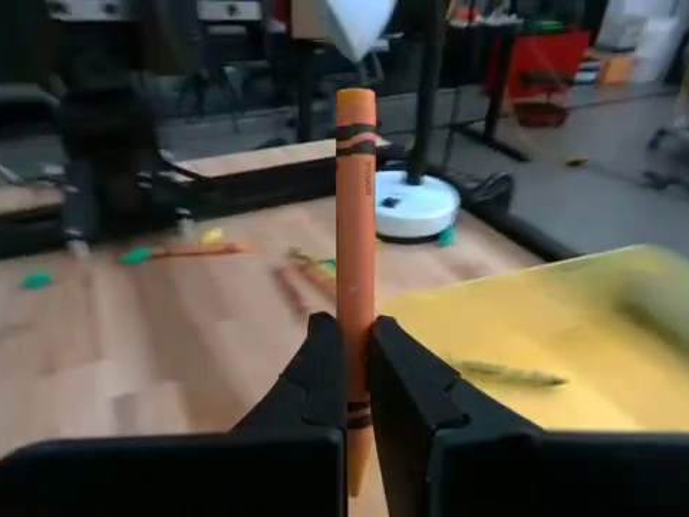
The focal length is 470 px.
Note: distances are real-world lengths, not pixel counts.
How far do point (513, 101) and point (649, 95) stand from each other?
1.757m

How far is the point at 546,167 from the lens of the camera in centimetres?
290.3

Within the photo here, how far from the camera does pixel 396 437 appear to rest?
0.248 ft

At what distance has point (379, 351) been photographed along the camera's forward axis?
8.7cm

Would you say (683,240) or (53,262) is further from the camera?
(683,240)

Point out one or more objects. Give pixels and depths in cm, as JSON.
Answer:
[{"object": "orange crayon", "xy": [355, 273], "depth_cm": 10.0}]

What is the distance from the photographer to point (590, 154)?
3112 millimetres

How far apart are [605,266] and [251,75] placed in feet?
11.522

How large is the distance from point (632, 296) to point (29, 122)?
867 millimetres

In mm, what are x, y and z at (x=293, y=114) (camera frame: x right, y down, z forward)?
(-395, -1105, 3544)

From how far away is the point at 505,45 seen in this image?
2953 mm

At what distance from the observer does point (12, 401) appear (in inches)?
11.86

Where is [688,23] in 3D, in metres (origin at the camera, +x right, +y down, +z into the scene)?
(2.948, -2.019, 4.113)

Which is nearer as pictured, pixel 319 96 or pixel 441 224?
pixel 441 224

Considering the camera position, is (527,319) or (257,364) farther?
(527,319)

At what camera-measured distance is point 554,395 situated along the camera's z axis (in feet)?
1.083

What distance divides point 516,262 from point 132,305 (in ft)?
1.196

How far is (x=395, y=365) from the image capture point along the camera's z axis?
79mm
